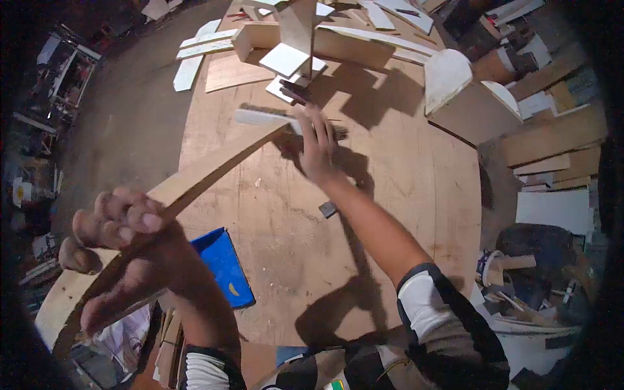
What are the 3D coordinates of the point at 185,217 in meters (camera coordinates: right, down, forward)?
(-0.426, 0.100, 0.584)

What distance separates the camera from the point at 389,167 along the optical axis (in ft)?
2.073

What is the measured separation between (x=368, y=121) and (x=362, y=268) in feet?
1.615

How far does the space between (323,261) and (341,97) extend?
0.557 m

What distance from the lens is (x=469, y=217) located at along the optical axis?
622 millimetres

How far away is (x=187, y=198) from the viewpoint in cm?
16.2

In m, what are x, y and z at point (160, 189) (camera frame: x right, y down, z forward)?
(-0.136, 0.002, 0.145)

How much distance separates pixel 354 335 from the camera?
21.37 inches

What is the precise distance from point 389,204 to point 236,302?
60.4 centimetres

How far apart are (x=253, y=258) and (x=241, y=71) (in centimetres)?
67.4

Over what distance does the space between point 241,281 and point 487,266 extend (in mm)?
1669

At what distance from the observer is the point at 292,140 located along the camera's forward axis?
42.5 cm

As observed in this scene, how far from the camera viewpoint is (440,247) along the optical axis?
2.026 feet

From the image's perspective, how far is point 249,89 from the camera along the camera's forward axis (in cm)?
63.5

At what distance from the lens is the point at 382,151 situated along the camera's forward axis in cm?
63.7

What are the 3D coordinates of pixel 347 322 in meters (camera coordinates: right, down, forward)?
(0.129, 0.458, 0.559)

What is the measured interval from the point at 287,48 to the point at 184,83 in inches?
18.27

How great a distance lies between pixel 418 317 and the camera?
21.9 cm
